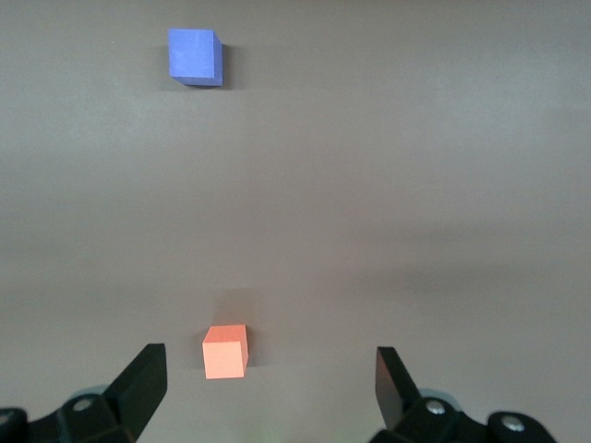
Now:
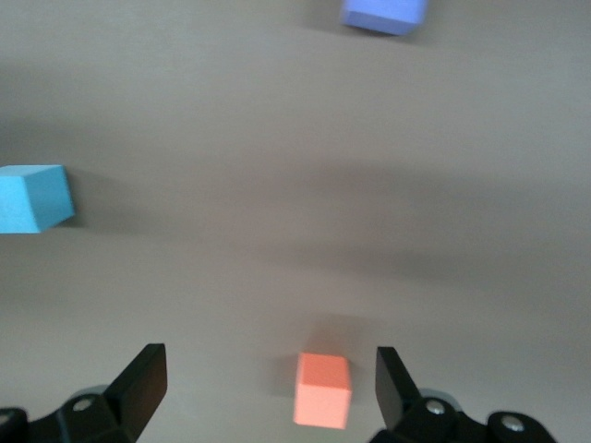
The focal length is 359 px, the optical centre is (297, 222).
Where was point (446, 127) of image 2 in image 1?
[268, 138]
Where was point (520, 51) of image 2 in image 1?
[301, 81]
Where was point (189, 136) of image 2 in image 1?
[97, 173]
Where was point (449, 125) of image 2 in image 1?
[270, 136]
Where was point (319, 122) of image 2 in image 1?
[183, 149]
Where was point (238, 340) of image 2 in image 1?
[160, 323]
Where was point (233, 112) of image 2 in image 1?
[123, 152]
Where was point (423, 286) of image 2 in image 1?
[287, 255]
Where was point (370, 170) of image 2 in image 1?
[225, 175]
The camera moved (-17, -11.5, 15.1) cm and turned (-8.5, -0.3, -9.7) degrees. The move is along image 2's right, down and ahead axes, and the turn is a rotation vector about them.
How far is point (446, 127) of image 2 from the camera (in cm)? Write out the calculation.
Match in image 1: (268, 138)
Lens distortion: small
Without the rotation = (268, 138) rotated by (8.5, 0.3, 9.7) degrees = (288, 76)
Parallax in x = 288 − 446 = -158 px
Pixels from centre = 288 − 297 = -9 px
Depth = (focal length × move right − pixels from centre × move ahead) ÷ parallax = (359 × (-17) − (-9) × 15.1) ÷ (-158) = (-6103 − (-135.9)) ÷ (-158) = -5967.1 ÷ (-158) = 37.8 cm
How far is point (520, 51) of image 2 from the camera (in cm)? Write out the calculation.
Match in image 1: (301, 81)
Lens distortion: small
Without the rotation = (301, 81) rotated by (8.5, 0.3, 9.7) degrees = (333, 19)
Parallax in x = 333 − 520 = -187 px
Pixels from centre = 333 − 297 = 36 px
Depth = (focal length × move right − pixels from centre × move ahead) ÷ parallax = (359 × (-17) − 36 × 15.1) ÷ (-187) = (-6103 − 543.6) ÷ (-187) = -6646.6 ÷ (-187) = 35.5 cm
